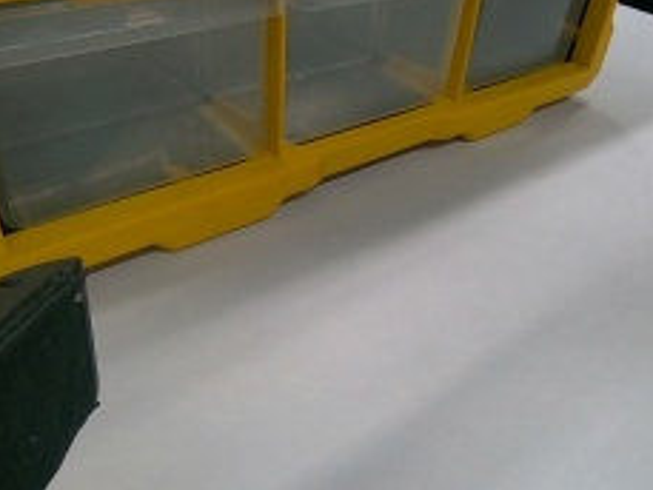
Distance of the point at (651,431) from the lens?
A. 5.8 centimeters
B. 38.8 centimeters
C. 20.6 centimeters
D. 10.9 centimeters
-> C
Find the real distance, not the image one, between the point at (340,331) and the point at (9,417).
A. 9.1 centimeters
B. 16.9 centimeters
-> B
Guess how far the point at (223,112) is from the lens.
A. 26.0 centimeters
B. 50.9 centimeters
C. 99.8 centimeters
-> A
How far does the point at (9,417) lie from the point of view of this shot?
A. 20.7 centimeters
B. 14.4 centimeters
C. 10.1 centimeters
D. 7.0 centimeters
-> D
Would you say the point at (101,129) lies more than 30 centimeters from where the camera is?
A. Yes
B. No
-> B
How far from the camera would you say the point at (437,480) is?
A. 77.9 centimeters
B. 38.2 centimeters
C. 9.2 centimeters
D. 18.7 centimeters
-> D
